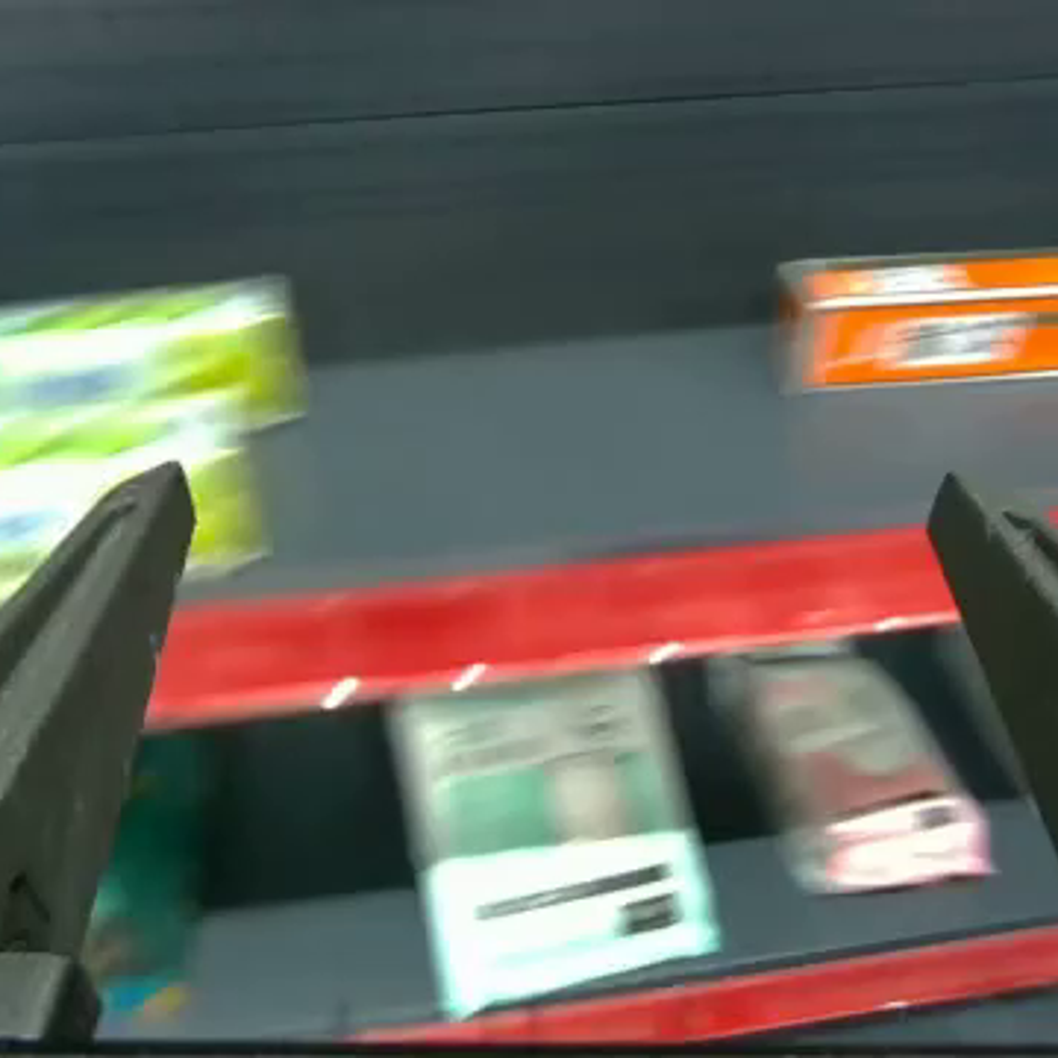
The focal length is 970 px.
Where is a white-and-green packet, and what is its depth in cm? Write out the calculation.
Position in the image: (542, 824)
Edges: (419, 861), (688, 813)
Apparent span = √((688 - 419)² + (861 - 813)²) = 273 px
True span ≈ 18.5 cm
Distance = focal length · true span / apparent span = 970 · 18.5 / 273 = 65.7 cm
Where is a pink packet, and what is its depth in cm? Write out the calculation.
Position in the image: (847, 768)
Edges: (770, 802), (929, 733)
Apparent span = √((929 - 770)² + (802 - 733)²) = 173 px
True span ≈ 13.5 cm
Distance = focal length · true span / apparent span = 970 · 13.5 / 173 = 75.7 cm
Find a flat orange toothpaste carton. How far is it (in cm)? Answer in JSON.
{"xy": [1024, 312], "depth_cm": 39.5}
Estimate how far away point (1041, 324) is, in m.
0.399
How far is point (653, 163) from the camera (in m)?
0.576
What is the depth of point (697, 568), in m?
0.351
